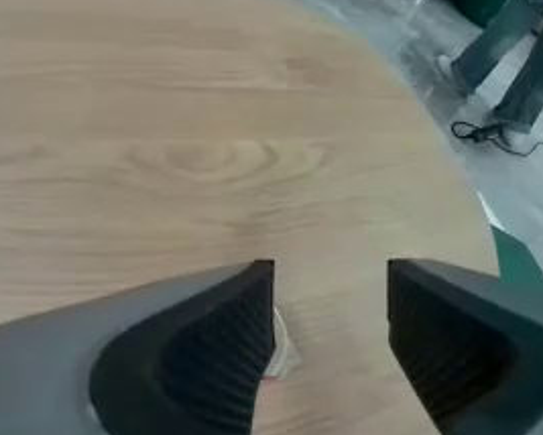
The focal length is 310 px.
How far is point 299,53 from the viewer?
0.285 metres

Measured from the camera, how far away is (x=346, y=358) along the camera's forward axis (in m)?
0.173

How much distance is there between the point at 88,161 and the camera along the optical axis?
185mm

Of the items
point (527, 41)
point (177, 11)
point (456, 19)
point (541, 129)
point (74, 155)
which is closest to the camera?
point (74, 155)

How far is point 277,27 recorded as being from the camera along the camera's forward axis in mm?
299

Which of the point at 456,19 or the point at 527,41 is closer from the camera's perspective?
the point at 456,19

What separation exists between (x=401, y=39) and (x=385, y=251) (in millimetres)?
1549

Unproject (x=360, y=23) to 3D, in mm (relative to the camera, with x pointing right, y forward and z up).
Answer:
(429, 1269, 953)

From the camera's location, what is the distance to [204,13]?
0.910 feet

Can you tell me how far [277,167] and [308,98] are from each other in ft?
0.275

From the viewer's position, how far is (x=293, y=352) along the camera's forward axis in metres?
0.169

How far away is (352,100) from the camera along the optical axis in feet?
0.895

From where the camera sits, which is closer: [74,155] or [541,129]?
[74,155]

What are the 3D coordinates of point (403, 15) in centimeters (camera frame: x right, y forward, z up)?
(80.5, 149.4, 122.7)

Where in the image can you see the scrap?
(279, 352)

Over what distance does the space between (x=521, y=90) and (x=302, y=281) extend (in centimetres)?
142.0

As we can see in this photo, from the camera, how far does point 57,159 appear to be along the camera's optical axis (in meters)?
0.180

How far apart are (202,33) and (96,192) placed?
18.3cm
